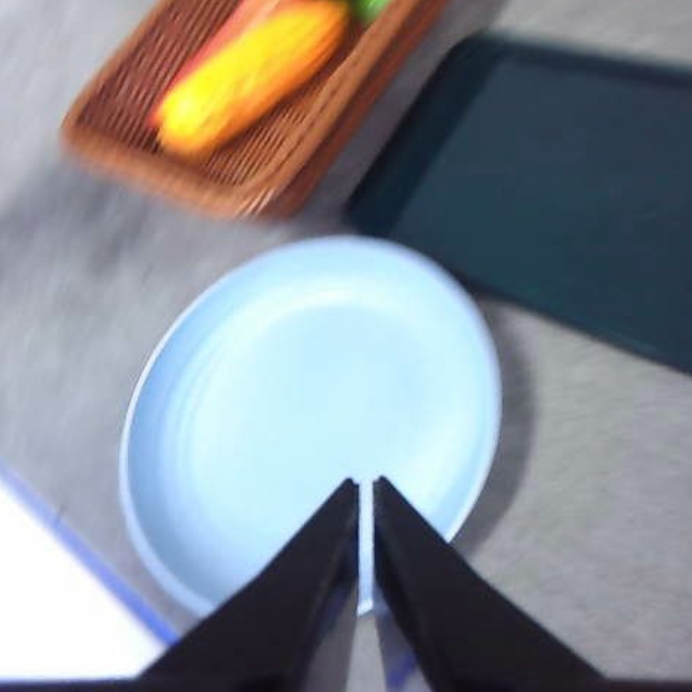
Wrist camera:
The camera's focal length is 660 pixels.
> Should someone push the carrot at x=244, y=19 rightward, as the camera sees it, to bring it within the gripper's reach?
yes
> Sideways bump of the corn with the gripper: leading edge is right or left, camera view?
left
